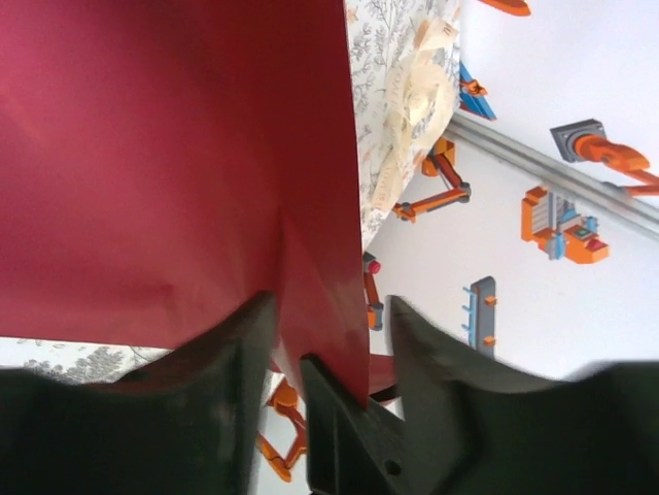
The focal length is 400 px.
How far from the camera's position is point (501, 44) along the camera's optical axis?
0.515 meters

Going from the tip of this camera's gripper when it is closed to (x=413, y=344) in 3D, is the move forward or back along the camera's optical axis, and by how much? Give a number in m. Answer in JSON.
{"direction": "back", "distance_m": 0.054}

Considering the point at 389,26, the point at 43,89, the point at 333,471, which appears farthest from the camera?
the point at 389,26

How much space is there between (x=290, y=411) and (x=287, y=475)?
0.122 m

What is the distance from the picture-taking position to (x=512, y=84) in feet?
1.900

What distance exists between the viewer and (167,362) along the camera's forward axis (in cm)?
8.3

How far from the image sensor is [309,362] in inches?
9.61

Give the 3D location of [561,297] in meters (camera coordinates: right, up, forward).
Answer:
(0.410, -0.085, 0.694)

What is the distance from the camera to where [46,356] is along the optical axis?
0.249 m

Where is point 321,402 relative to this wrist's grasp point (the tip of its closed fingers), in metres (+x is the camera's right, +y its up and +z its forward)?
(-0.003, -0.073, 0.091)

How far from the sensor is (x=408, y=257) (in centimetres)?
78.3

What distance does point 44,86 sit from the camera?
16.5cm

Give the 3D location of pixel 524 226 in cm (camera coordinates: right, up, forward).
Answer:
(36.2, 4.0, 72.9)

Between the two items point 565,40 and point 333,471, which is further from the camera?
point 565,40

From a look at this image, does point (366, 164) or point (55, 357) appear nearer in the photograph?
point (55, 357)

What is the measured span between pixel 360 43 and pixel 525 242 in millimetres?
528

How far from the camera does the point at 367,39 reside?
0.351 m

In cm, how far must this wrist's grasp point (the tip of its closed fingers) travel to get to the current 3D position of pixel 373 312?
65.3

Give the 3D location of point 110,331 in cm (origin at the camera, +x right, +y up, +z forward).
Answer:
(-15.3, -5.9, 28.6)

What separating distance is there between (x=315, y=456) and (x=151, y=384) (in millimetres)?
208

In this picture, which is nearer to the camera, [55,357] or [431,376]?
[431,376]

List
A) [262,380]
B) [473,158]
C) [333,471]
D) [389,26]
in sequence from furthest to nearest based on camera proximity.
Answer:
[473,158] → [389,26] → [333,471] → [262,380]

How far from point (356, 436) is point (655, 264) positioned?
0.693m

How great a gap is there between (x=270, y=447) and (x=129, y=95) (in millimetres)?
778

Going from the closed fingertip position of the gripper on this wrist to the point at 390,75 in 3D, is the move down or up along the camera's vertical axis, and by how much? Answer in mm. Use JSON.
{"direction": "up", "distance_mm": 201}

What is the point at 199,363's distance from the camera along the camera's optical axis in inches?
3.23

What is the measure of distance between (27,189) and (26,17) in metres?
0.071
